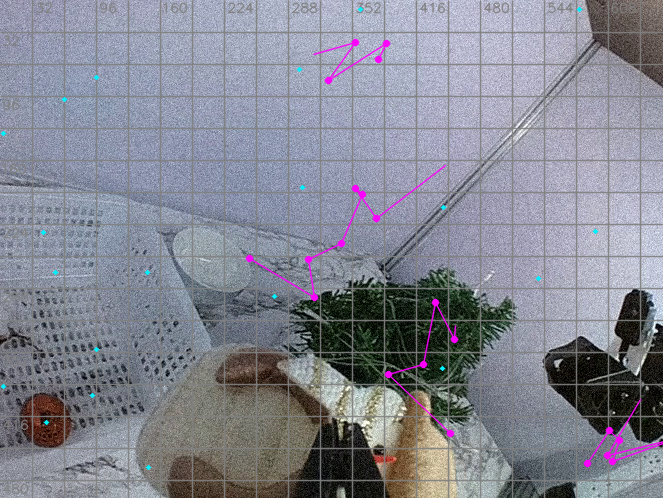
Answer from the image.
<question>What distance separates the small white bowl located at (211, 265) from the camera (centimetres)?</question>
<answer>49.0 centimetres</answer>
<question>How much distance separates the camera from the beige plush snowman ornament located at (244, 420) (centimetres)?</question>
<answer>10.8 centimetres</answer>
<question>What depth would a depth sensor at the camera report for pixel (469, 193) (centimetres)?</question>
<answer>93.1 centimetres</answer>
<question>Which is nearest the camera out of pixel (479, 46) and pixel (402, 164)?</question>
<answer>pixel (479, 46)</answer>
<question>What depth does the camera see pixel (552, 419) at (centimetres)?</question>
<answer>67.2 centimetres</answer>
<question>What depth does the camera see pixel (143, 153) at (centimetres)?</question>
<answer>48.0 centimetres</answer>
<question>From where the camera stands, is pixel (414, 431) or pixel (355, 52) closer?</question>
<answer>pixel (414, 431)</answer>
